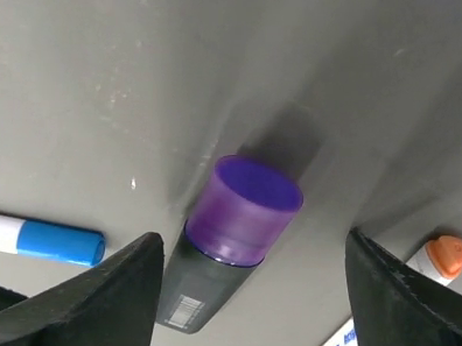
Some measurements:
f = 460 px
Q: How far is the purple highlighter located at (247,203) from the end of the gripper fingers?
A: about 34 mm
